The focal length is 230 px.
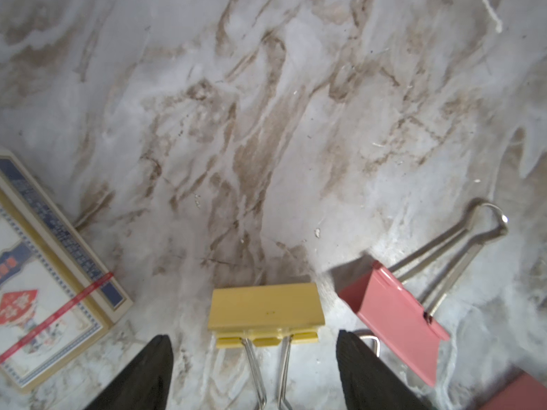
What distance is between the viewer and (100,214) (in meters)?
0.106

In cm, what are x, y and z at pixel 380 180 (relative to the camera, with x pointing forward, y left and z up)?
(11.3, -4.8, 1.0)

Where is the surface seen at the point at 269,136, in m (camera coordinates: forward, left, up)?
(0.107, 0.002, 0.029)

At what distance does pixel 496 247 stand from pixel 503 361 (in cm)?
6.0

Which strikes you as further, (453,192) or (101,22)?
(453,192)

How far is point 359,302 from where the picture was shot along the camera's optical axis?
106 millimetres

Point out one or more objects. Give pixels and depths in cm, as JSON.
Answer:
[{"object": "printed card box", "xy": [8, 263], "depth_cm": 8.8}, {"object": "table", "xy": [251, 122], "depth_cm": 10.5}, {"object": "yellow clip", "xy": [265, 308], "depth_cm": 10.3}, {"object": "pink clip", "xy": [395, 309], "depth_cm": 10.8}]

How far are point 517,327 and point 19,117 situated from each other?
0.849 ft

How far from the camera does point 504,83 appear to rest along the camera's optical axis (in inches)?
4.36

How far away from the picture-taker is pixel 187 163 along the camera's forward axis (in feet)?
0.347

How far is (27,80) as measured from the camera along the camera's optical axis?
0.314 ft

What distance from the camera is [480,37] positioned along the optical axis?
107mm

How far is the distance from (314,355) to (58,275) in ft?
0.411

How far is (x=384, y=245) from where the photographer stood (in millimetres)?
117

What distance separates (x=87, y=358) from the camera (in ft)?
0.379

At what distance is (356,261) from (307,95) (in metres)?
0.076

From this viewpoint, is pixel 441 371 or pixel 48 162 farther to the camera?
pixel 441 371
